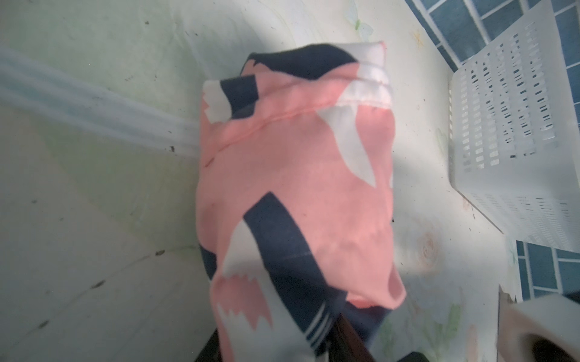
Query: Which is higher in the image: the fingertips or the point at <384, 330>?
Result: the fingertips
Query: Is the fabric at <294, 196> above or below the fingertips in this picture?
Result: above
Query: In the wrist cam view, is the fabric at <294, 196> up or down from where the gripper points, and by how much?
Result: up: 5.9cm
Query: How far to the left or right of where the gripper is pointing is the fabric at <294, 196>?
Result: right: 0.3cm
